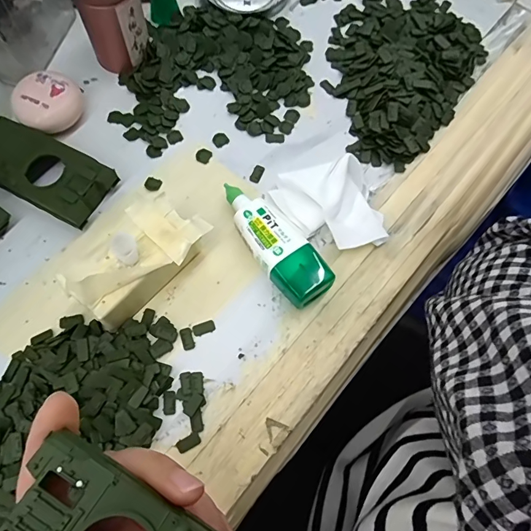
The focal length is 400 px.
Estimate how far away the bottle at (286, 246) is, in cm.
26.4
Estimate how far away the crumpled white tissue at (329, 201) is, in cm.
27.5
